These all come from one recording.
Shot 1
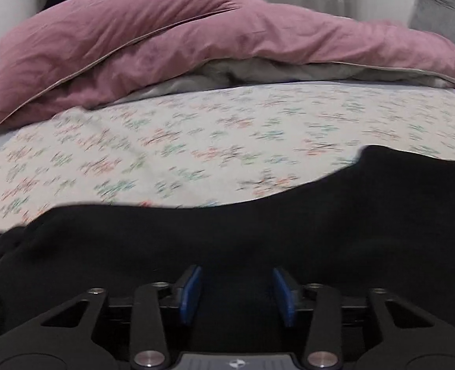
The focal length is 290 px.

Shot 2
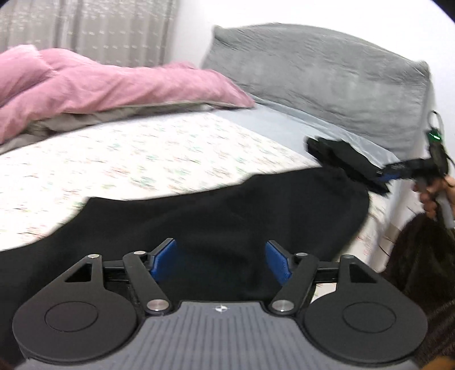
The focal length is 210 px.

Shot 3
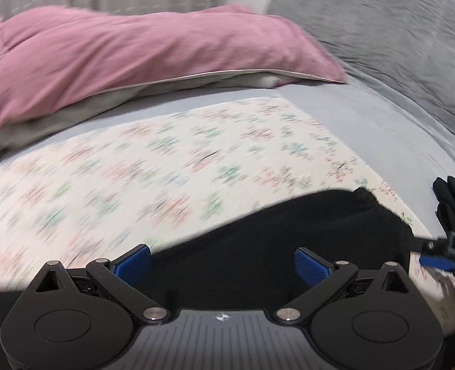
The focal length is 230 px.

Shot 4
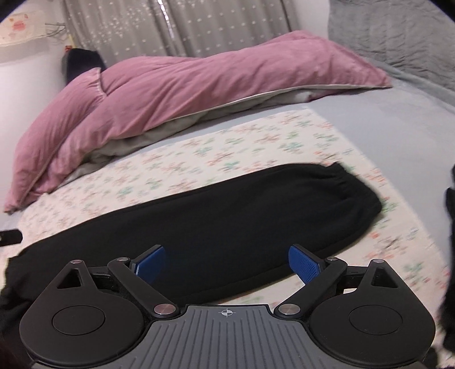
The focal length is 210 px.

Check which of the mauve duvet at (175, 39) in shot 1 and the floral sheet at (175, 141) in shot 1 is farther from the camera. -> The mauve duvet, I'd say.
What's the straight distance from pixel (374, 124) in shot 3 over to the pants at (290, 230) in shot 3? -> Just about 464 millimetres.
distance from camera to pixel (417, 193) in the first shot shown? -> Depth: 203 millimetres.
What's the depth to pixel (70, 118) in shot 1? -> Close to 530 millimetres.
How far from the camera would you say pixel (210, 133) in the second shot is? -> 679 millimetres or so.
